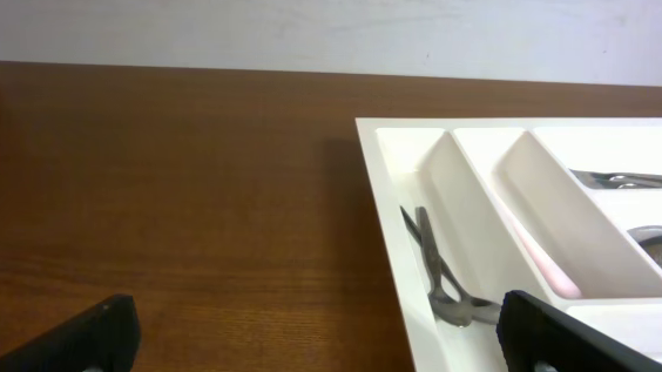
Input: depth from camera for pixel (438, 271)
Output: 30.4 cm
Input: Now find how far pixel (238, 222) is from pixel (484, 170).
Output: 25.8 cm
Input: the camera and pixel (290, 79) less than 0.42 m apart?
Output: no
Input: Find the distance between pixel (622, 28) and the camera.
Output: 55.9 cm
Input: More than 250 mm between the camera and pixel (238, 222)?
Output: yes
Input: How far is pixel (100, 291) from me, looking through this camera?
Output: 27.7 cm
